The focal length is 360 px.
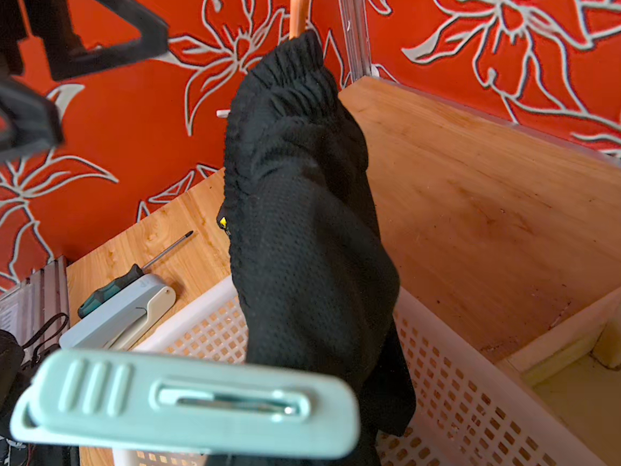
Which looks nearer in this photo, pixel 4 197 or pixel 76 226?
pixel 4 197

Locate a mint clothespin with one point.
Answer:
(183, 403)

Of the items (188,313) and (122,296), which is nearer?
(188,313)

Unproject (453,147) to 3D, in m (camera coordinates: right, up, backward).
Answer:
(0.212, 0.121, -0.585)

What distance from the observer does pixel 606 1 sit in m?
0.45

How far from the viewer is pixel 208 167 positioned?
75.3 centimetres

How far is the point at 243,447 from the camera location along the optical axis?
2.37 inches

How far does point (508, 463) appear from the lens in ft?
0.89

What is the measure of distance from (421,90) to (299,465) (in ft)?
2.52

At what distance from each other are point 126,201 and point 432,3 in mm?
637

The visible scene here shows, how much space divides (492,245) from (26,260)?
77.2 cm

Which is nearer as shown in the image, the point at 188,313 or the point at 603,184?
the point at 188,313

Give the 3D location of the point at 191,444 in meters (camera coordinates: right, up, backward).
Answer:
(-0.020, -0.033, -0.058)

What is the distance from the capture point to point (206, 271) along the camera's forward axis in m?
0.54

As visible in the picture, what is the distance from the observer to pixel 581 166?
1.645 ft

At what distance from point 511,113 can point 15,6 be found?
2.108 ft

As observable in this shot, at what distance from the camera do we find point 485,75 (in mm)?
612

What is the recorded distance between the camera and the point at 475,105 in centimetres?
65.5
